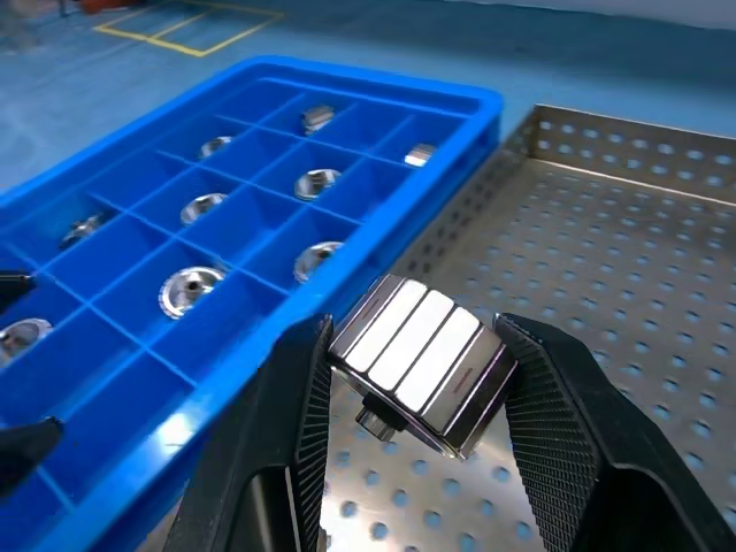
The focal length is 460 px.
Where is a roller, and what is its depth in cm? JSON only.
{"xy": [420, 362], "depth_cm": 8.5}
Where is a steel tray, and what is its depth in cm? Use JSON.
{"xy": [644, 289], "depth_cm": 26.0}
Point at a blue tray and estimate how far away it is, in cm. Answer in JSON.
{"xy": [116, 381], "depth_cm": 20.7}
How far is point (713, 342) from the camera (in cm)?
23.0
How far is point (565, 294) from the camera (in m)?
0.264
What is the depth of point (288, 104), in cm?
37.7
